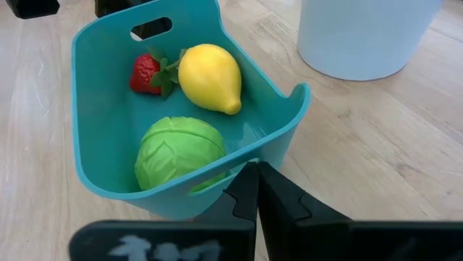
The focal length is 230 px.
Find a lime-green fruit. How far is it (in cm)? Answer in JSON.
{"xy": [182, 142], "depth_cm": 11.9}
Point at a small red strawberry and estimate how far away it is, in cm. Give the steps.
Position in the image: (155, 75)
Endpoints: (151, 93), (160, 52)
Apparent size = sqrt((160 - 151)^2 + (93 - 52)^2) = 42 px
Real size ≈ 3.5 cm
Depth = focal length * real size / apparent size = 230 * 3.5 / 42 = 19.2 cm
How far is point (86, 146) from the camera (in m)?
0.111
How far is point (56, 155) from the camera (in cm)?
17.7
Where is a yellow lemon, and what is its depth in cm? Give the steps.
Position in the image: (210, 75)
Endpoints: (209, 44), (209, 109)
Apparent size = 109 - 44 = 65 px
Real size ≈ 4.5 cm
Depth = focal length * real size / apparent size = 230 * 4.5 / 65 = 15.9 cm
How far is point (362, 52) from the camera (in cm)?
16.9
